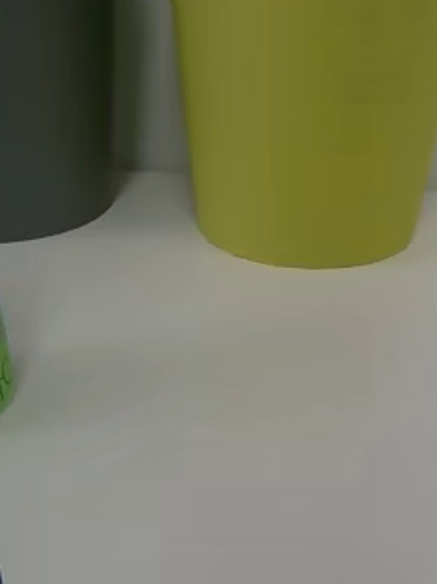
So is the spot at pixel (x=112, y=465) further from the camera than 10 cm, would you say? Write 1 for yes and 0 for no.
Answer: 1
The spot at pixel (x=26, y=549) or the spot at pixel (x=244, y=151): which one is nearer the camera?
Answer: The spot at pixel (x=26, y=549)
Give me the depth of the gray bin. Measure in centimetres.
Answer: About 44.7 cm
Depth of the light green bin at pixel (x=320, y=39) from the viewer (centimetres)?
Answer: About 40.2 cm
